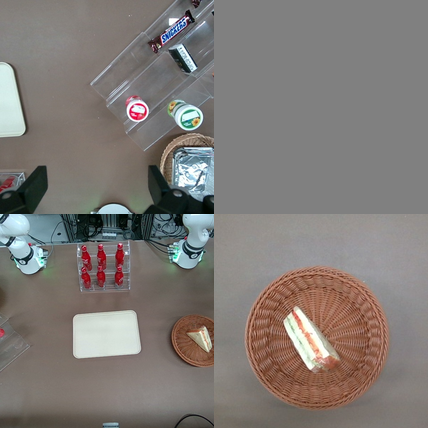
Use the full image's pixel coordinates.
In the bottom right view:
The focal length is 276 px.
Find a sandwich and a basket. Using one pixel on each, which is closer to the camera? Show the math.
Sandwich: pixel (310, 340), depth ≈ 51.3 cm
Basket: pixel (268, 366), depth ≈ 59.6 cm
Depths: 51.3 < 59.6
Closer to the camera: sandwich
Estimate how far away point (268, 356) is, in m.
0.601
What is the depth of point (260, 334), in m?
0.580
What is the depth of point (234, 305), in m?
0.602
